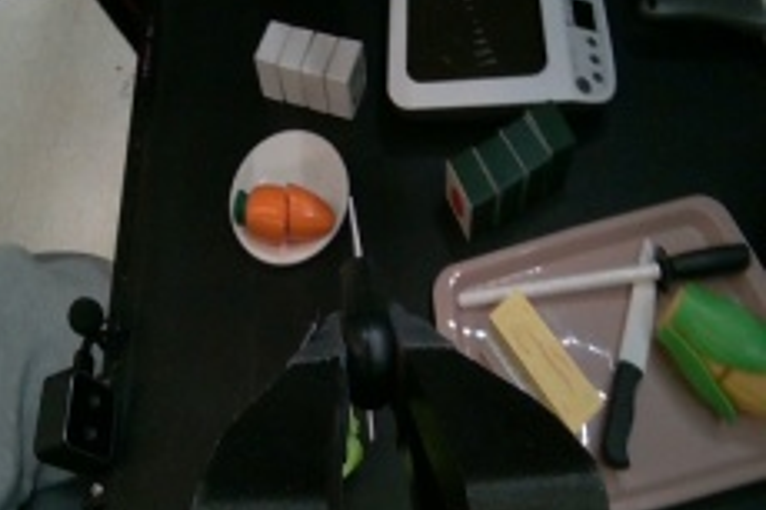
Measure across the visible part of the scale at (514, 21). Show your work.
Actual span: about 17.3 cm
Opposite edges: (391, 27), (603, 16)
Span in pixels = sqrt((603 - 391)^2 + (27 - 16)^2) = 212 px
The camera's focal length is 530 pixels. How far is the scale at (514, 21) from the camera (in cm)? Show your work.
Distance = focal length * actual span / span in pixels = 530 * 17.3 / 212 = 43.2 cm
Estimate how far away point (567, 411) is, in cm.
31.2
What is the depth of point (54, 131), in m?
1.355
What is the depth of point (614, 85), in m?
0.399
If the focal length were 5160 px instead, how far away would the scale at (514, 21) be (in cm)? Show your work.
Distance = focal length * actual span / span in pixels = 5160 * 17.3 / 212 = 421.1 cm
